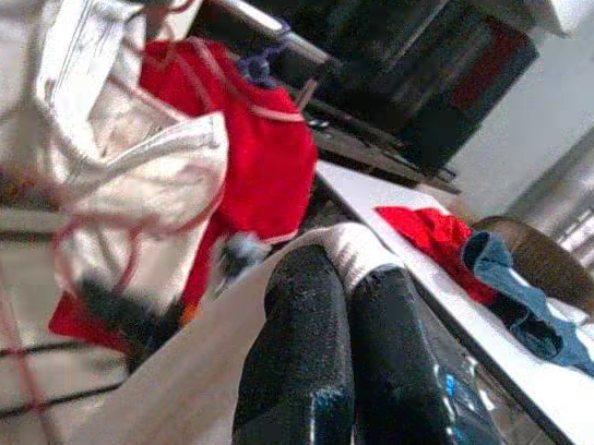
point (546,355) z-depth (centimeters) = 85.6
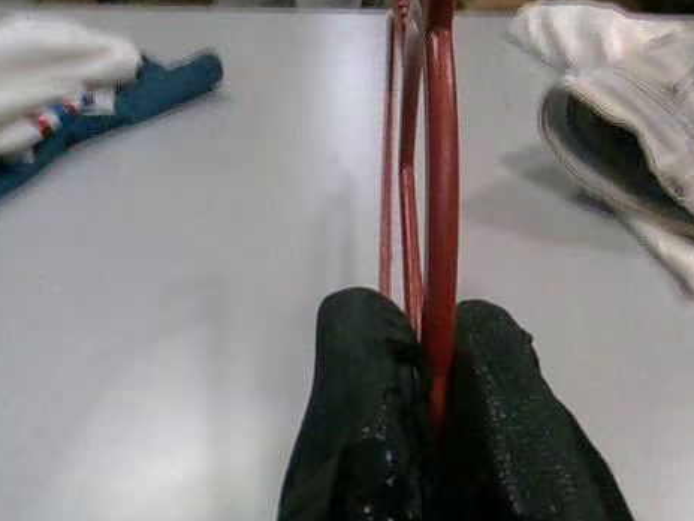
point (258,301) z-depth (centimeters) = 27.4
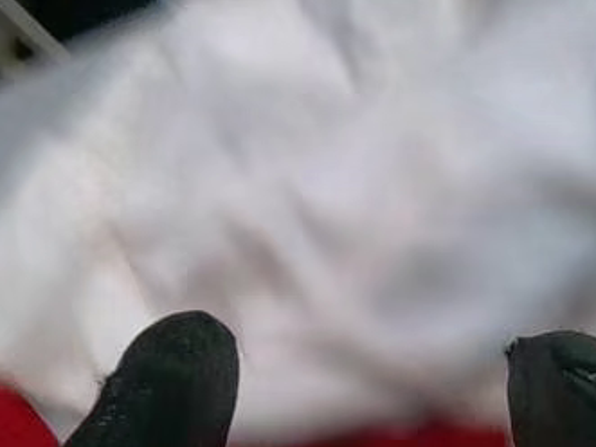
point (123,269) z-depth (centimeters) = 24.3
